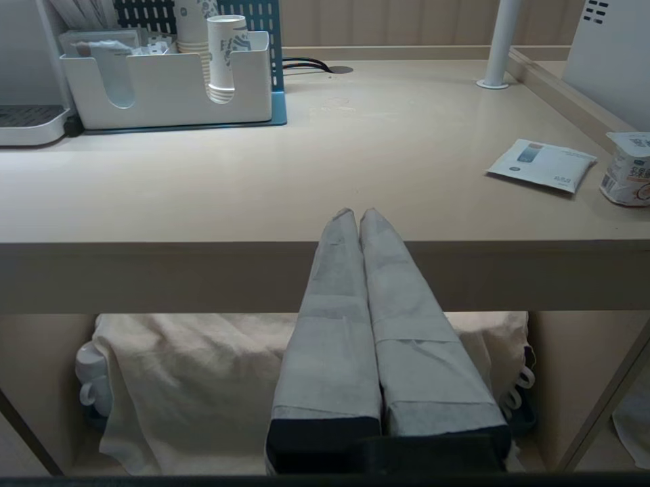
distance from the spot at pixel x=105, y=353 to the beige table at x=225, y=182 is roughly 15 inches
The spot at pixel x=596, y=419 and the spot at pixel x=561, y=122 sit about 17 inches from each other.
From where the picture was taken, the spot at pixel x=105, y=353 is about 28 inches away.
Seen from the camera, the spot at pixel x=30, y=298 lies at a depth of 18 inches.
distance from the spot at pixel x=229, y=428 to the spot at pixel x=30, y=298 is roughly 16 inches
The spot at pixel x=229, y=428 lies at roughly 29 inches from the camera.
The z-distance from the camera to the beige table at x=225, y=182 is 20 inches.
The spot at pixel x=596, y=419 has a depth from the camera of 24 inches.
